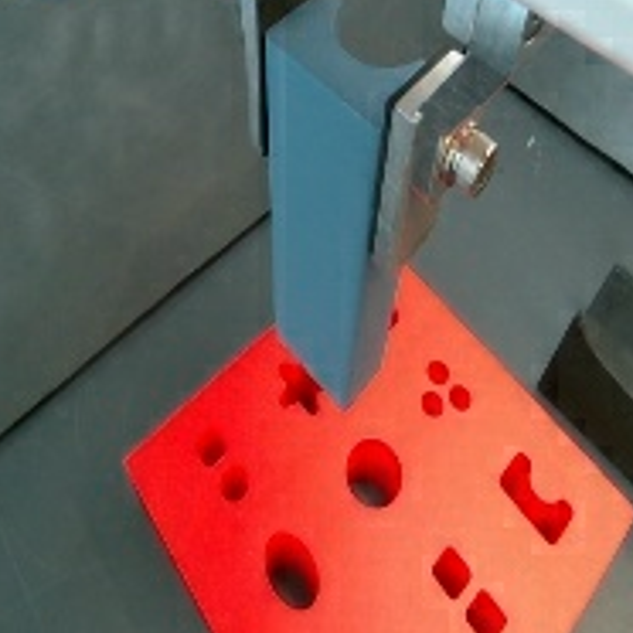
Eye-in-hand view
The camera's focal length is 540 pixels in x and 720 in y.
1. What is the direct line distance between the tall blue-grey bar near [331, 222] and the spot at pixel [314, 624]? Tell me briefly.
Looks like 215 mm.
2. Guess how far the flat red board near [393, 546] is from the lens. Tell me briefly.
Approximately 318 mm.
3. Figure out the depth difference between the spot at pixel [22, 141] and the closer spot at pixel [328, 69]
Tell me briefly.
250 mm more distance.
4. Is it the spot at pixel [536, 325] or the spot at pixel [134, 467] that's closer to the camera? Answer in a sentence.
The spot at pixel [134, 467] sits closer.
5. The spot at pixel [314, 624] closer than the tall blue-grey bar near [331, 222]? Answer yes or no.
No.
